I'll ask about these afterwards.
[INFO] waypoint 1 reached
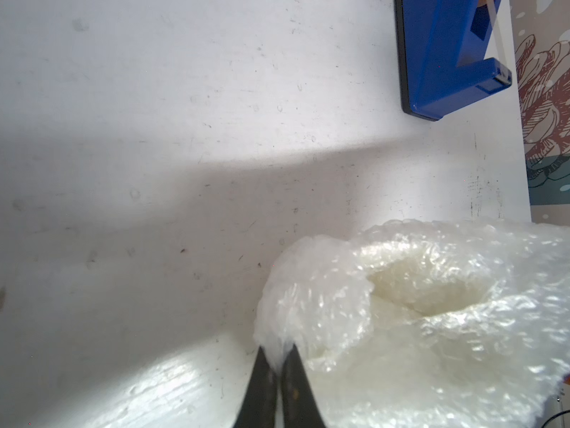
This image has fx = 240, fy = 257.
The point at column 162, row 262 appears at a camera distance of 11.1 cm.
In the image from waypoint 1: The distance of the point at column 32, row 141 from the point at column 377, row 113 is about 22.2 cm.
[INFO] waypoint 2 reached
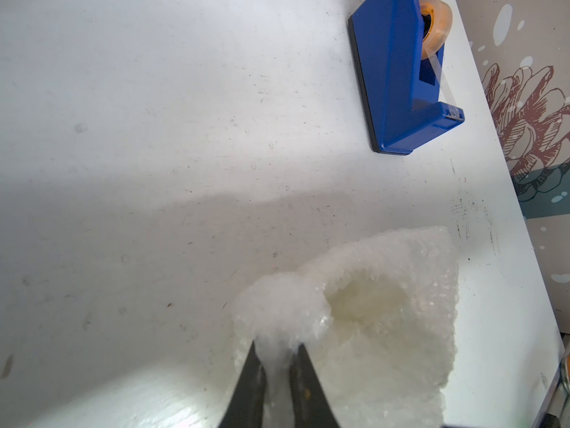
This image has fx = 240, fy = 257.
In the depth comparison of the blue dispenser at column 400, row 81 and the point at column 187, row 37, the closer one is the point at column 187, row 37.
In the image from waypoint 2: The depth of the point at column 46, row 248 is 10.7 cm.
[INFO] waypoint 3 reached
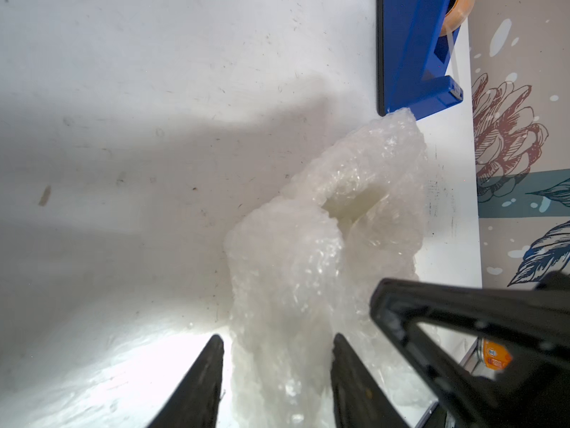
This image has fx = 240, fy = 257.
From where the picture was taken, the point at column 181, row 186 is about 13.2 cm away.
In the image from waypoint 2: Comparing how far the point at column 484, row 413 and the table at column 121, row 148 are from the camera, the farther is the point at column 484, row 413.
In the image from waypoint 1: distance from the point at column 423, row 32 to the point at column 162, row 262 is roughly 26.7 cm
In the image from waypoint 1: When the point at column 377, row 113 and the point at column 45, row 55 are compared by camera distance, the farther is the point at column 377, row 113.
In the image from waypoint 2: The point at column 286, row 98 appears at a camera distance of 20.3 cm.
